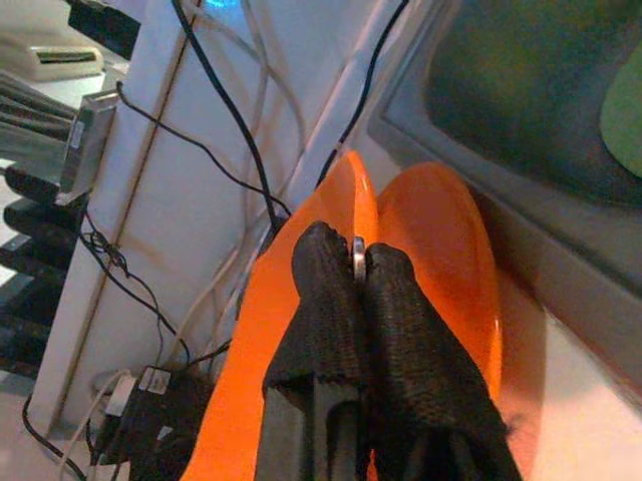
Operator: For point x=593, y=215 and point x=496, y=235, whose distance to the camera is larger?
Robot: It's point x=496, y=235.
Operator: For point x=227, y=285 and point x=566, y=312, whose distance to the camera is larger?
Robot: It's point x=227, y=285.
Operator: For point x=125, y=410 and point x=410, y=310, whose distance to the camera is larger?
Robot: It's point x=125, y=410.
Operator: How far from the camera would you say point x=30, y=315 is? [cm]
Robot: 57.3 cm, roughly.
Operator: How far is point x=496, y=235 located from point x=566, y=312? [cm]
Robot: approx 4.8 cm
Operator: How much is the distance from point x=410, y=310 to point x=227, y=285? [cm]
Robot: It comes to 48.0 cm.
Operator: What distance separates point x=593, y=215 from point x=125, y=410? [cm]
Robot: That's roughly 54.9 cm.
